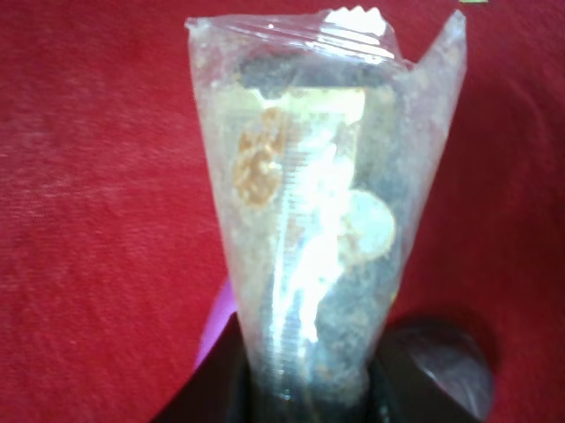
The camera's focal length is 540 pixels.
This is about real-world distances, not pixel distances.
Between point (553, 394) and point (370, 16), the distance is 8.9 in.
Point (132, 386) and point (370, 16) differ in depth, and the closer of them is point (370, 16).
The distance from the camera to point (97, 189) is 10.4 in.
